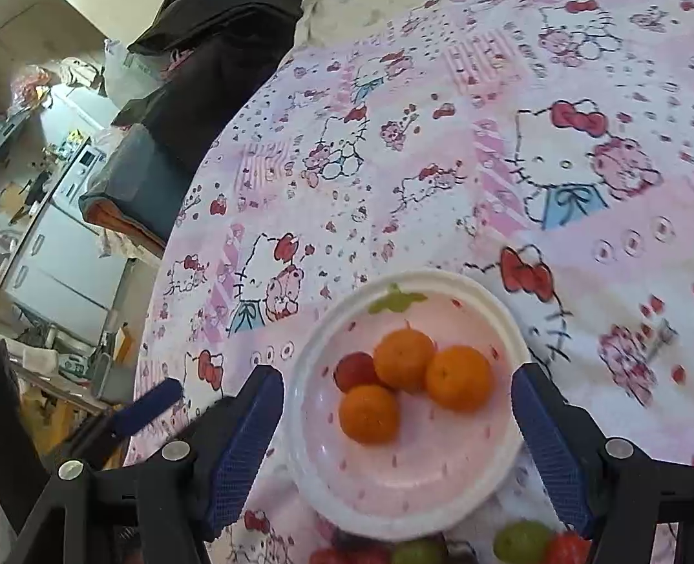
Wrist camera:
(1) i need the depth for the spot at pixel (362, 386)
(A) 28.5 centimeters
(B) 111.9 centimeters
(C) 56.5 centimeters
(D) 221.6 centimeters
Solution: (A)
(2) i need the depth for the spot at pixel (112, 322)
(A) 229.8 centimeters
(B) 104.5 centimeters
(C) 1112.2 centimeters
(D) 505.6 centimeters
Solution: (A)
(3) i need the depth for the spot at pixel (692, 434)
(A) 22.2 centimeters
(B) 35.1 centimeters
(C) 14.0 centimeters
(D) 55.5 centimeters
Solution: (C)
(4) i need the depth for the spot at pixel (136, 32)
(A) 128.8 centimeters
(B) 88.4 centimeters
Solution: (A)
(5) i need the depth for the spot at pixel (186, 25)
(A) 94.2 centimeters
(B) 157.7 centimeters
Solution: (A)
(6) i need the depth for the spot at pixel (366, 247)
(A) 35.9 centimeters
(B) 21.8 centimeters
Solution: (A)
